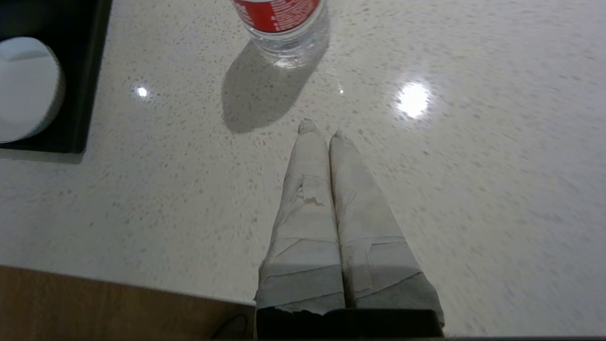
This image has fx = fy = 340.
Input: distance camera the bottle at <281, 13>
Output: About 206 mm.
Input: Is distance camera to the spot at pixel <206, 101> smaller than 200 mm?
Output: No.
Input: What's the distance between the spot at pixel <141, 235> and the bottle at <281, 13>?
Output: About 216 mm.
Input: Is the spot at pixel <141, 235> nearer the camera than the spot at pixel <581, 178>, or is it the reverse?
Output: The spot at pixel <581, 178>.
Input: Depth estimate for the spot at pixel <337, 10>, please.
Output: About 284 mm.
